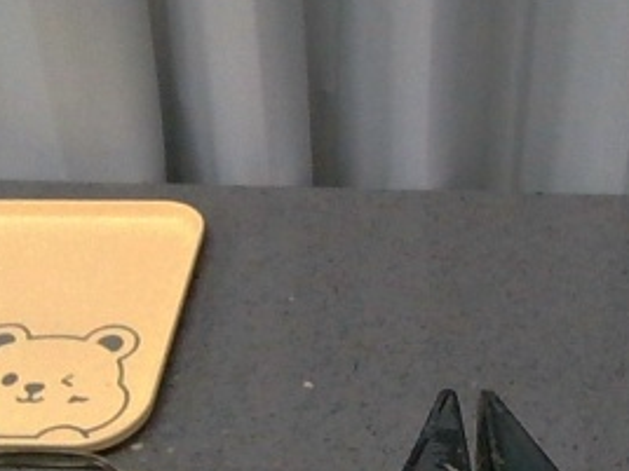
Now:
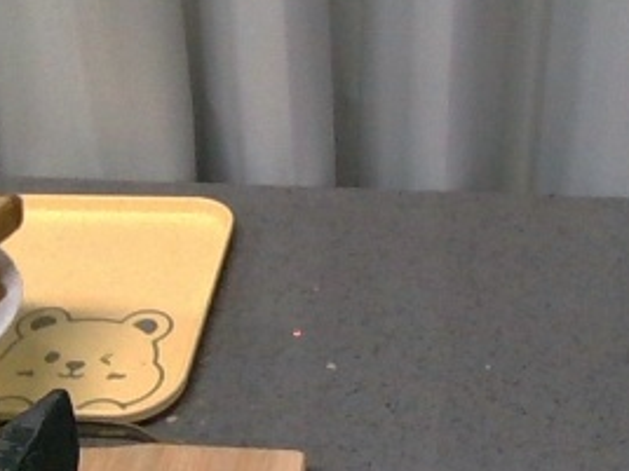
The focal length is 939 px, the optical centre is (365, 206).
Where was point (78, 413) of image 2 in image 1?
[36, 443]
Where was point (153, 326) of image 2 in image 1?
[118, 343]
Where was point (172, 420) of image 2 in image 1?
[137, 448]
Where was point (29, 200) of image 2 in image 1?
out of view
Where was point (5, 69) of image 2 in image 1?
out of view
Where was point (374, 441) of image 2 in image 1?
[353, 468]
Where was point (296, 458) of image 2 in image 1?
out of view
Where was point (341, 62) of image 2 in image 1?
[317, 55]
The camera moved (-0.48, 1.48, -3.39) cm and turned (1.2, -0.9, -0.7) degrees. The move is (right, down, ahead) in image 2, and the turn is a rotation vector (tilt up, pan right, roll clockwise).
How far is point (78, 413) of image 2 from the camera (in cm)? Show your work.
Same point in image 1: (36, 443)
Lens distortion: small
Corrected for the turn = (36, 443) rotated by (-1.2, 0.9, 0.7) degrees = (48, 459)
Parallax in y = 459 − 413 = 46 px
Pixels from centre = 459 − 206 = 253 px
Depth = (focal length × move down − pixels from centre × move ahead) / parallax = (939 × 1.48 − 253 × (-3.39)) / 46 = (1389.72 − (-857.67)) / 46 = 2247.39 / 46 = 48.9 cm
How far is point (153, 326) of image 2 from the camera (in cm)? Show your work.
Same point in image 1: (118, 343)
Lens distortion: small
Corrected for the turn = (118, 343) rotated by (-1.2, 0.9, 0.7) degrees = (131, 360)
Parallax in y = 360 − 326 = 34 px
Pixels from centre = 360 − 206 = 154 px
Depth = (focal length × move down − pixels from centre × move ahead) / parallax = (939 × 1.48 − 154 × (-3.39)) / 34 = (1389.72 − (-522.06)) / 34 = 1911.78 / 34 = 56.2 cm
